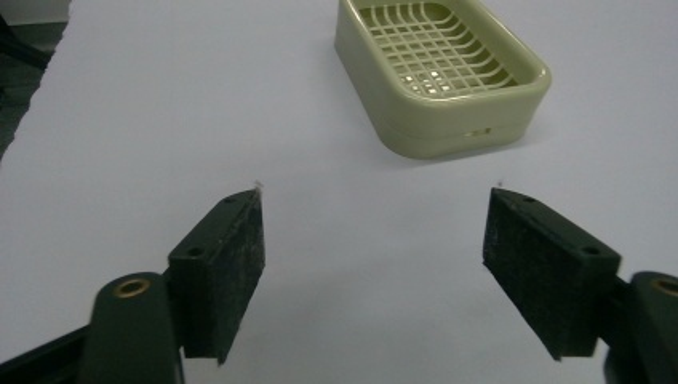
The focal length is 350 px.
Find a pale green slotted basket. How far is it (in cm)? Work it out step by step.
Pixel: (450, 80)
Edge pixels: (352, 79), (550, 79)
Apparent size = 550 − 352 = 198 px
Actual size ≈ 10.0 cm
Distance = focal length × actual size ÷ apparent size = 350 × 10.0 ÷ 198 = 17.7 cm
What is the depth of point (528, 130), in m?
0.192
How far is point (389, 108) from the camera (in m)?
0.162
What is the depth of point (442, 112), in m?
0.154
